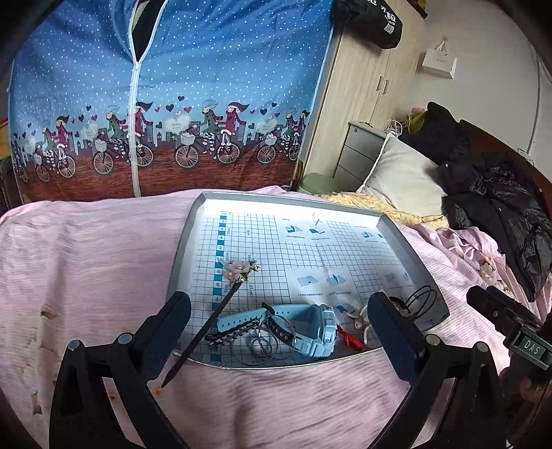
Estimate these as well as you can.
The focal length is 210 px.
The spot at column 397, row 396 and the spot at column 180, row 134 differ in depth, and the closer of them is the spot at column 397, row 396.
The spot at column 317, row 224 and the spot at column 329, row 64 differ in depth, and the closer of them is the spot at column 317, row 224.
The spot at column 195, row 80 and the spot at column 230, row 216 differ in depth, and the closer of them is the spot at column 230, row 216.
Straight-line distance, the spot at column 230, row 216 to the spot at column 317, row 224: one hundred fifty millimetres.
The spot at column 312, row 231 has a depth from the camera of three hundred fifty millimetres.
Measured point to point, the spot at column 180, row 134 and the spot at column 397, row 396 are nine hundred fifteen millimetres apart.
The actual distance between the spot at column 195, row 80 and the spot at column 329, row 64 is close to six hundred forty millimetres.
